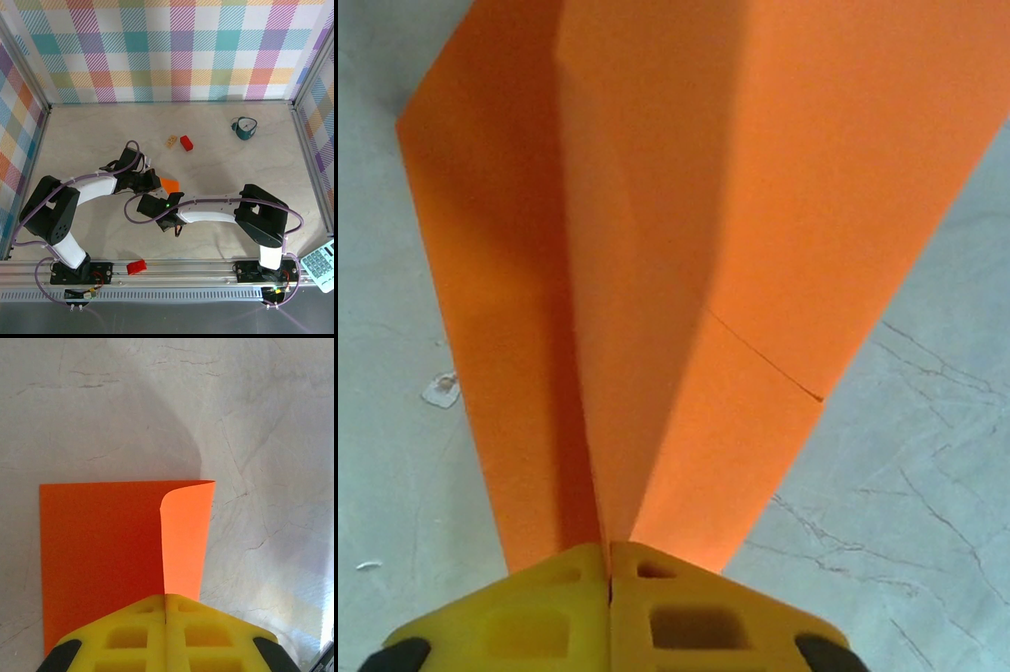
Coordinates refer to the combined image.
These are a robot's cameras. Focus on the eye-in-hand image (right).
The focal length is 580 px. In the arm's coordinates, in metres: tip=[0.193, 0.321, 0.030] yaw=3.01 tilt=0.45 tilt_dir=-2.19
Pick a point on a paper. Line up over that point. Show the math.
Paper: pixel (726, 224)
Going straight down, the gripper lands at: (588, 537)
Offset right in the image ≈ 0.026 m
Offset up in the image ≈ 0.059 m
Image right, in the arm's axes = (cos(yaw), sin(yaw)) = (cos(3.01), sin(3.01)) = (-0.991, 0.131)
Image up, in the arm's axes = (-sin(yaw), cos(yaw)) = (-0.131, -0.991)
Move = offset right × image right + offset up × image up = 0.026 × (-0.991, 0.131) + 0.059 × (-0.131, -0.991) = (-0.033, -0.055) m
Target = tip + move = (0.193, 0.321) + (-0.033, -0.055) = (0.160, 0.266) m
Length of the move = √((-0.033)² + (-0.055)²) = 0.064 m
Already lined up (within 0.02 m)? 0.064 ≥ 0.02, so no
